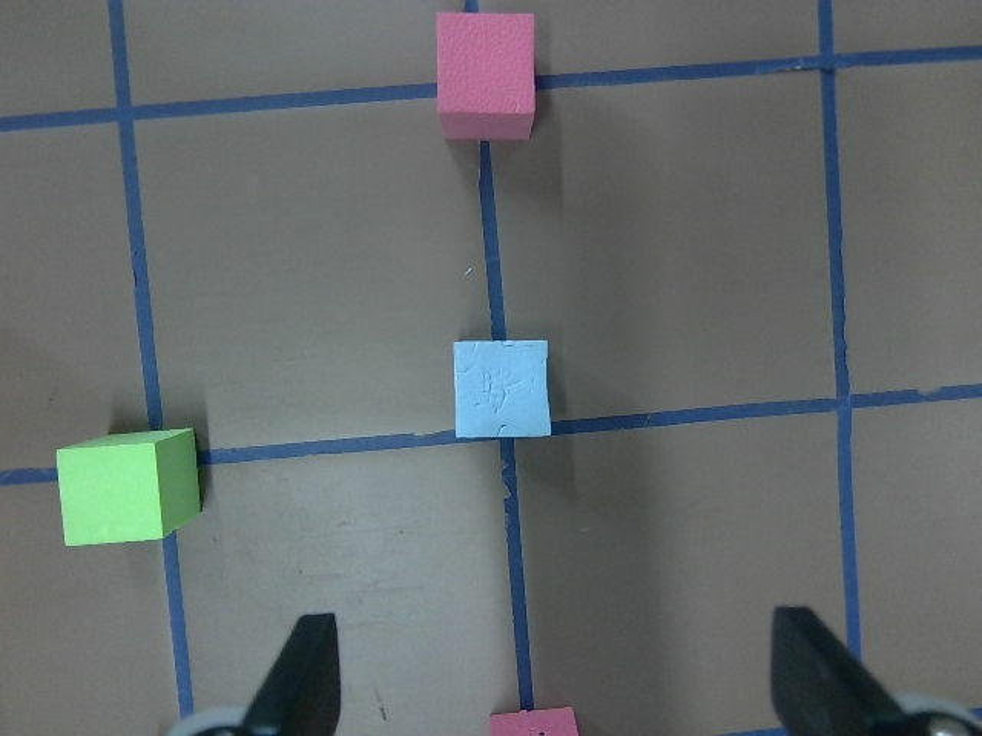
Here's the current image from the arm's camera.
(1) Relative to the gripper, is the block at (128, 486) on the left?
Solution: Yes
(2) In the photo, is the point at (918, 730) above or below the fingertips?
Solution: Below
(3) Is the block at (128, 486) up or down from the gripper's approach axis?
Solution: down
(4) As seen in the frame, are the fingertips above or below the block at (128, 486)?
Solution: Below
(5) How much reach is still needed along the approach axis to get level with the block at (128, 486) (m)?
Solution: 0.266
